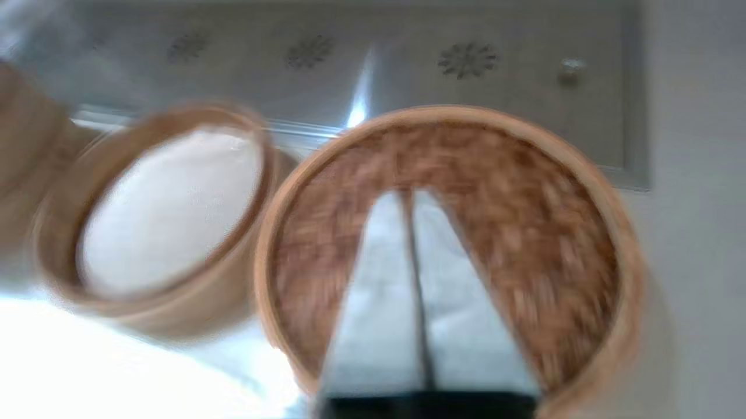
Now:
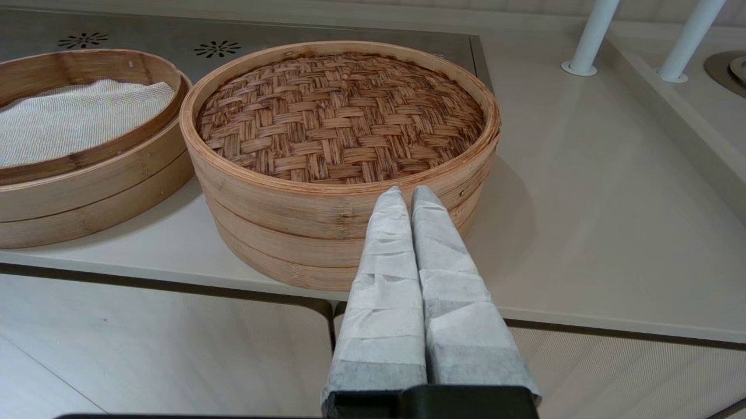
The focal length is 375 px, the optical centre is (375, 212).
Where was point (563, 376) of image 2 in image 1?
out of view
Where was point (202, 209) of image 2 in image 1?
hidden
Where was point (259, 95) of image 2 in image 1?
[335, 228]
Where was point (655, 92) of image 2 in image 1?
out of view
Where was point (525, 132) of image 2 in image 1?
[685, 202]
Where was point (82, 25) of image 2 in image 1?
[184, 20]
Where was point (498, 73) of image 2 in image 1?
[659, 78]
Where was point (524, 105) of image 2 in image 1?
[693, 146]
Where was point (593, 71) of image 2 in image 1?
out of view
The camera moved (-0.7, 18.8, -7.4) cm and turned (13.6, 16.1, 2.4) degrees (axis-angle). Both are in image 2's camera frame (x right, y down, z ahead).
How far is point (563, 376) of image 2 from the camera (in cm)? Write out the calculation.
Same point in image 1: out of view, so can't triangulate
Estimated depth ≈ 36.9 cm
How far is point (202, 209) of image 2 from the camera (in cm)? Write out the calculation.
Same point in image 1: hidden, so can't triangulate
Estimated depth ≈ 38.7 cm
